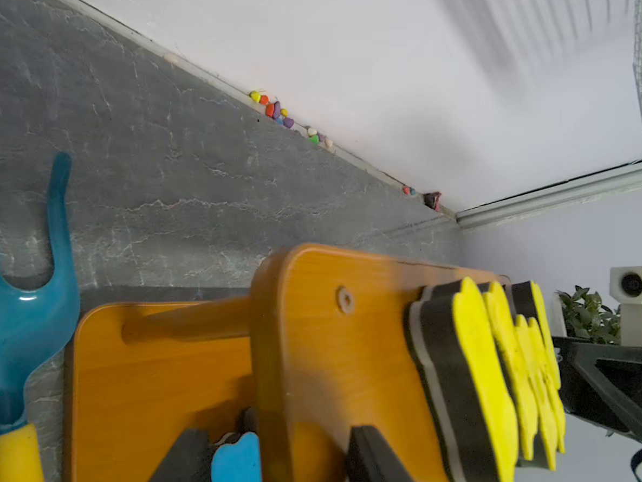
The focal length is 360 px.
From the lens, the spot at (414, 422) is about 5 inches away.
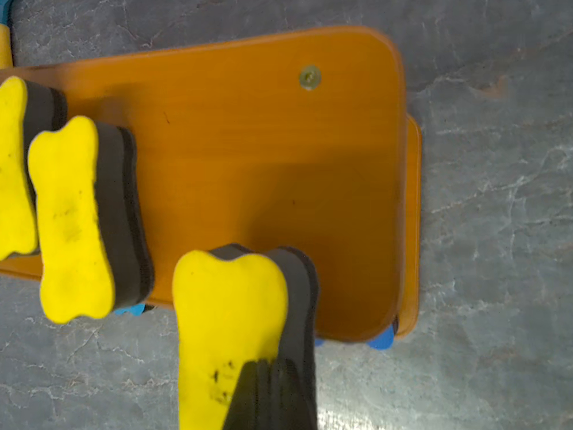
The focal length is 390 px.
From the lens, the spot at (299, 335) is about 4 inches away.
